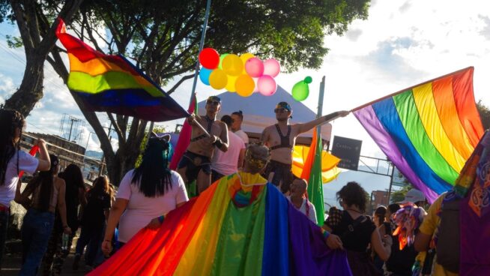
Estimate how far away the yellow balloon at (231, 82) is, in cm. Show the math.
Edges: (232, 75), (229, 92)
Real size ≈ 29.2 cm
Size in the image = sqrt((232 - 229)^2 + (92 - 75)^2) = 17 px
Focal length ≈ 510 px
Depth = focal length * real size / size in the image = 510 * 29.2 / 17 = 876.0 cm
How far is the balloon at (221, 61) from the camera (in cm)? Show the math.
Edges: (226, 53), (218, 68)
Real size ≈ 29.9 cm
Size in the image = sqrt((226 - 218)^2 + (68 - 53)^2) = 17 px
Depth = focal length * real size / size in the image = 510 * 29.9 / 17 = 897.0 cm
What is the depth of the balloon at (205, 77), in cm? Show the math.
Edges: (206, 68), (203, 84)
Real size ≈ 29.0 cm
Size in the image = sqrt((206 - 203)^2 + (84 - 68)^2) = 16 px
Depth = focal length * real size / size in the image = 510 * 29.0 / 16 = 924.4 cm
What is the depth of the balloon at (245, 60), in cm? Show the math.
Edges: (253, 54), (243, 69)
Real size ≈ 32.7 cm
Size in the image = sqrt((253 - 243)^2 + (69 - 54)^2) = 18 px
Depth = focal length * real size / size in the image = 510 * 32.7 / 18 = 926.5 cm
